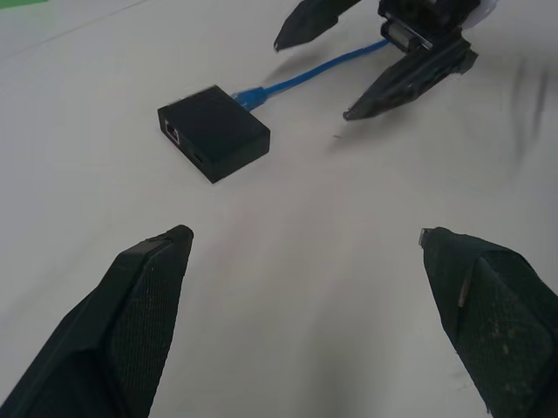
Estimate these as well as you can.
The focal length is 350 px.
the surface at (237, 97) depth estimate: 25 centimetres
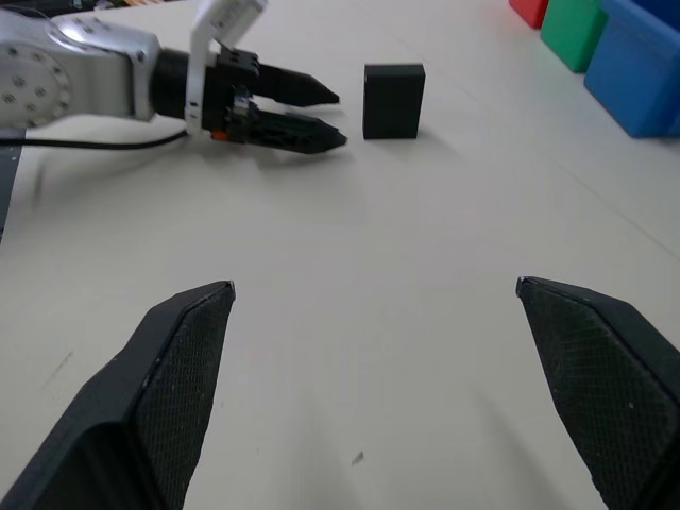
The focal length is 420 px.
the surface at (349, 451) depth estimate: 18 centimetres
